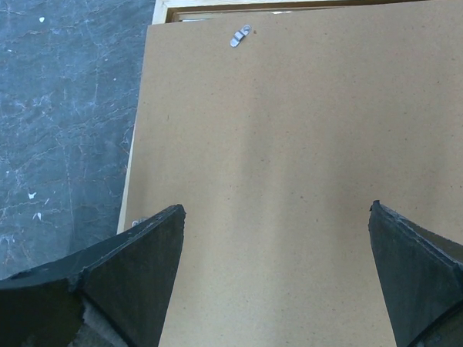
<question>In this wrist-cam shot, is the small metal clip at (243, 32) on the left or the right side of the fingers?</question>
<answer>left</answer>
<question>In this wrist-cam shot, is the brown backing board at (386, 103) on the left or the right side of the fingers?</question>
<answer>right</answer>
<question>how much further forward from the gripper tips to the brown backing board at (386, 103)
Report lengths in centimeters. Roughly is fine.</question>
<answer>12 centimeters</answer>
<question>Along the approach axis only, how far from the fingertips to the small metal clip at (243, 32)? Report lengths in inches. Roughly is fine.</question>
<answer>8 inches</answer>
